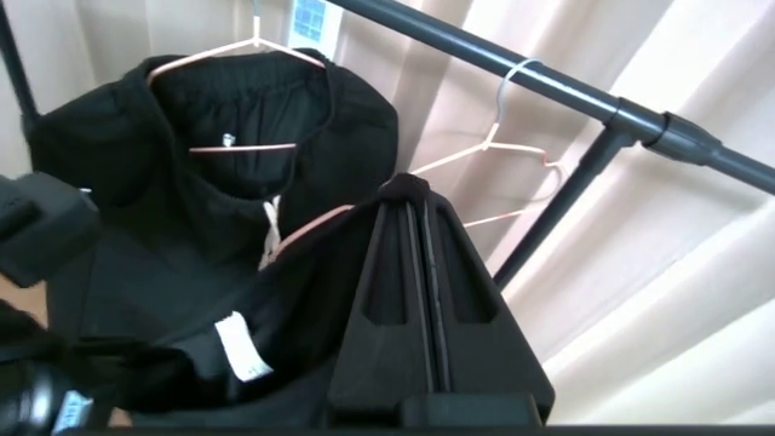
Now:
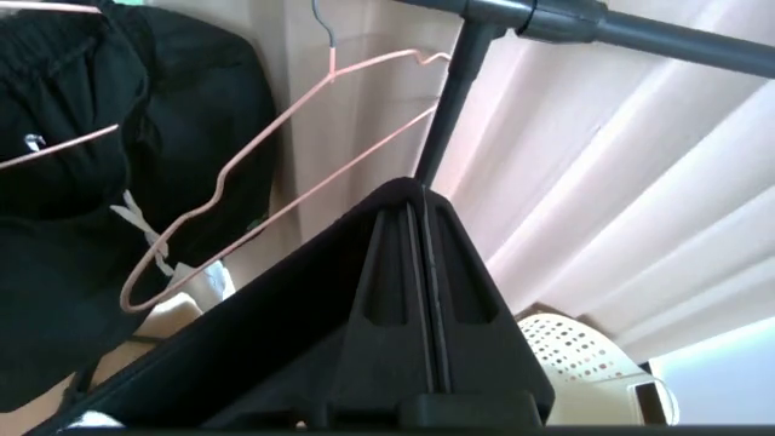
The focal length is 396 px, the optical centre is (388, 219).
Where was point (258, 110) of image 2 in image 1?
[383, 171]
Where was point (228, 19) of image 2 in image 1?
[385, 96]
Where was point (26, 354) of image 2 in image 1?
[122, 312]
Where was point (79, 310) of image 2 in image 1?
[180, 288]
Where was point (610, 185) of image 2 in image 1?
[676, 322]
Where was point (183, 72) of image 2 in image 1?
[348, 121]
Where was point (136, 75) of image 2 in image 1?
[315, 114]
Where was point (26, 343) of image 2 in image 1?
[129, 302]
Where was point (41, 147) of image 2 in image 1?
[232, 144]
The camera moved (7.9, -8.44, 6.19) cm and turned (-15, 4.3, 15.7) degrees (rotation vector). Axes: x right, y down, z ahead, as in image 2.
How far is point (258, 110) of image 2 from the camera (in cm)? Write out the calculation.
In image 1: (383, 171)
Lens distortion: small
Corrected for the turn = (383, 171) rotated by (15, -4.3, -15.7) degrees = (323, 68)
Parallax in x = 323 - 258 = 65 px
Pixels from centre = 323 - 388 = -65 px
Depth = (focal length · move right - pixels from centre · move ahead) / parallax = (396 · 7.9 - (-65) · 6.19) / 65 = (3128.4 - (-402.35)) / 65 = 3530.75 / 65 = 54.3 cm
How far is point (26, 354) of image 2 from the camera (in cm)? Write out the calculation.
In image 1: (122, 312)
Lens distortion: too large to triangulate
Depth by eye ≈ 52.7 cm
